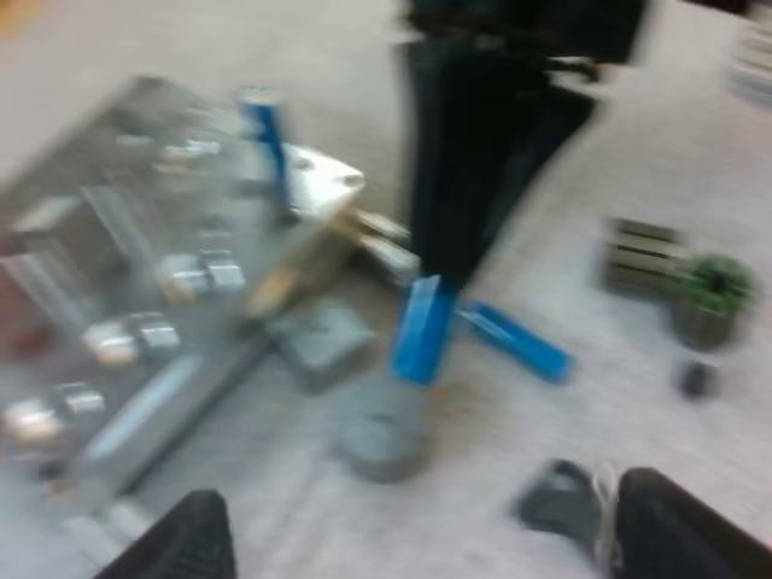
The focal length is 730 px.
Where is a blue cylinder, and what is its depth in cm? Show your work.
Pixel: (422, 329)
Opposite edges: (401, 322), (446, 335)
Size in pixels = √((446 - 401)² + (335 - 322)²) = 47 px
True size ≈ 1.6 cm
Depth = focal length × true size / size in pixels = 730 × 1.6 / 47 = 24.9 cm
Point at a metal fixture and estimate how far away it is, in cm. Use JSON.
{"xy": [133, 320], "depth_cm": 38.1}
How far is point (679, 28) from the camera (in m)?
0.566
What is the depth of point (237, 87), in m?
0.563
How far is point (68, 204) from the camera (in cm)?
42.8
